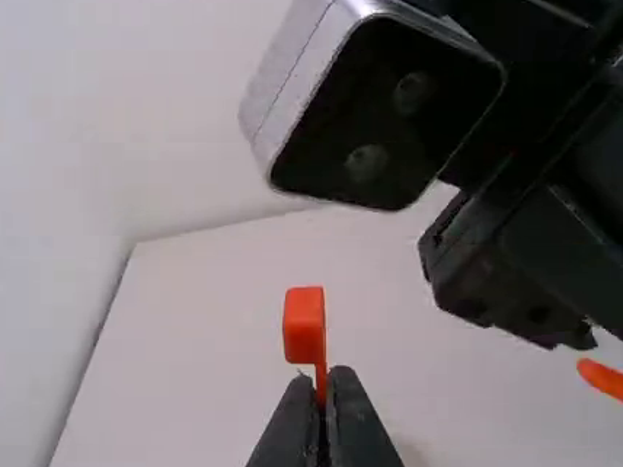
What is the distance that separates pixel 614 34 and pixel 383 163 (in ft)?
0.20

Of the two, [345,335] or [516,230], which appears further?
[345,335]

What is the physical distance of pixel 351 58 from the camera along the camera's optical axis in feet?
0.32

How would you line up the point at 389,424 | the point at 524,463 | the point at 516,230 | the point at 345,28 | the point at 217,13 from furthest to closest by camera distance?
the point at 217,13 > the point at 389,424 > the point at 524,463 > the point at 516,230 > the point at 345,28

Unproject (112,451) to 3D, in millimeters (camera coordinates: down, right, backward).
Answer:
(231, -211, -620)

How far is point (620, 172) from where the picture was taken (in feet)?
0.35

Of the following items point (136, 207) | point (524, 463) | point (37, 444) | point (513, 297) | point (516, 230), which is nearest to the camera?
point (516, 230)

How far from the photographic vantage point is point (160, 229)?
1.02m

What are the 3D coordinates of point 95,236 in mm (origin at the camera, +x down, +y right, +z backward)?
(3, -331, -877)

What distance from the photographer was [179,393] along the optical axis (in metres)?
0.68

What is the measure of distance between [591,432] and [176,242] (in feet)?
2.28

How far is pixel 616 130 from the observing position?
0.11 meters

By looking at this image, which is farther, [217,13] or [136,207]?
[136,207]

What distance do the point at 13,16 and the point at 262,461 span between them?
871mm

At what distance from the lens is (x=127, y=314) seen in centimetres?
82.9

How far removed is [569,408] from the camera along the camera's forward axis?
55.1 centimetres

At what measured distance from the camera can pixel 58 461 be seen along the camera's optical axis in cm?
62.4

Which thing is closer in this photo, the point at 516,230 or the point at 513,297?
the point at 516,230

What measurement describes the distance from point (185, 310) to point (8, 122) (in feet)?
1.10

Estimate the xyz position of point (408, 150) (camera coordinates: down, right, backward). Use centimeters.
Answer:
(-1.8, 2.0, -11.9)

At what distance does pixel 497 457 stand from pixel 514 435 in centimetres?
3.0

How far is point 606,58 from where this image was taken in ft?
0.42

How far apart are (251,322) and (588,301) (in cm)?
67.4
